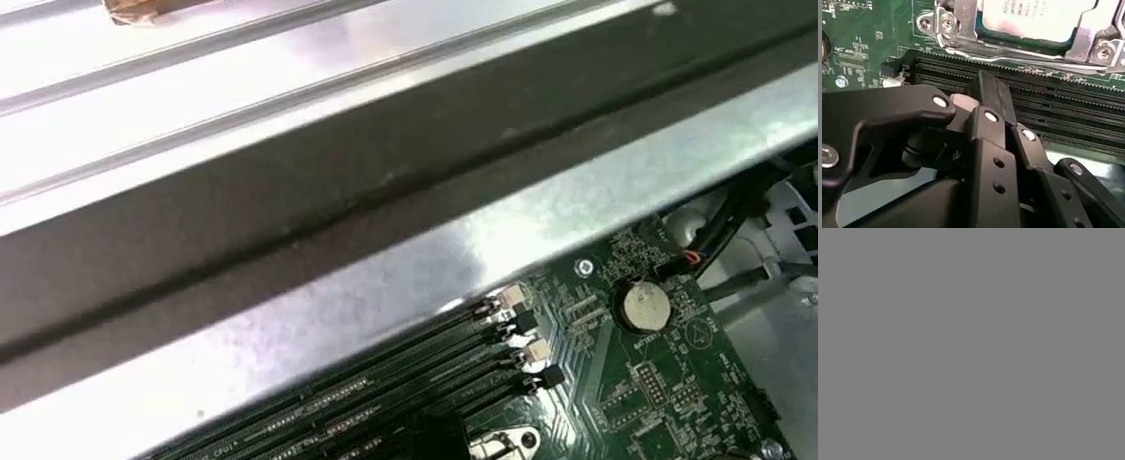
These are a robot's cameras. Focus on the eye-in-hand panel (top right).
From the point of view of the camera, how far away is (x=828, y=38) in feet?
0.602

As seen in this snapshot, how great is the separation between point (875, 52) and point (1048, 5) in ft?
0.308

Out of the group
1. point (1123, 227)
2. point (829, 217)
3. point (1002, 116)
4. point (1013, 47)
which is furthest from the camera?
point (1013, 47)

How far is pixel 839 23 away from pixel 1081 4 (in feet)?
0.390

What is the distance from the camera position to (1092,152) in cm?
19.0

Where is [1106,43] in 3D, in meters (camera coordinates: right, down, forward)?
(0.056, -0.030, 0.146)

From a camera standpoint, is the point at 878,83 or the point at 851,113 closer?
the point at 851,113

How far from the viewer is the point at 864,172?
3.73 inches

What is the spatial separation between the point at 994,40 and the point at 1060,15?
31 millimetres

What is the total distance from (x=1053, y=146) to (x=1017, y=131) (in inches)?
3.03

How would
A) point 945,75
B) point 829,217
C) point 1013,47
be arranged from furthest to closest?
point 945,75
point 1013,47
point 829,217

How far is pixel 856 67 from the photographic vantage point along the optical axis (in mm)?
192

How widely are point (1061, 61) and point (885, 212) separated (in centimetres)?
11.5

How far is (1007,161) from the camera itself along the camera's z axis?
0.095 m

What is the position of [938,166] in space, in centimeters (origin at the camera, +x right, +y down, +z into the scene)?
(-1.1, 1.7, 11.0)

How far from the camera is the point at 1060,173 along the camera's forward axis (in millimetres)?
117

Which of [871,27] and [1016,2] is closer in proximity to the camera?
[1016,2]

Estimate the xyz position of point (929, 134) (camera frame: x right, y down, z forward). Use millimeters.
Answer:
(-14, 6, 106)

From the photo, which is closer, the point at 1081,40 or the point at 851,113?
the point at 851,113

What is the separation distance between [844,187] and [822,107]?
0.023m

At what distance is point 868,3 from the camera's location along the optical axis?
16.6 centimetres

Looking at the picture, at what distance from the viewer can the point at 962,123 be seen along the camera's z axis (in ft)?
0.380

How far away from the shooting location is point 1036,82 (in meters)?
0.170
